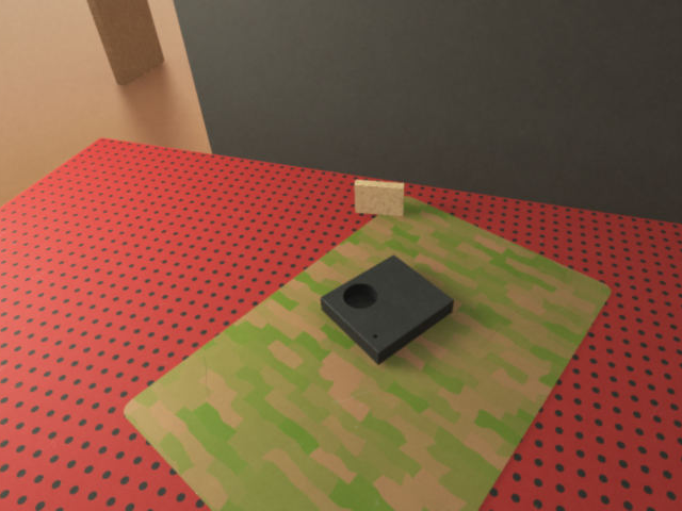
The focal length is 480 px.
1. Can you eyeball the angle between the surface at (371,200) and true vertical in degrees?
0
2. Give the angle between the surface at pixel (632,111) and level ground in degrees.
90
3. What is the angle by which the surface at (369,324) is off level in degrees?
0
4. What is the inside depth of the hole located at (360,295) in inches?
0.6
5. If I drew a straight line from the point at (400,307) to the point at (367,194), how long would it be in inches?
6.9
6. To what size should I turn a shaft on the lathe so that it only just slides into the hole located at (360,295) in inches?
1.3
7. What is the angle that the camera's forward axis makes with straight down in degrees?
48
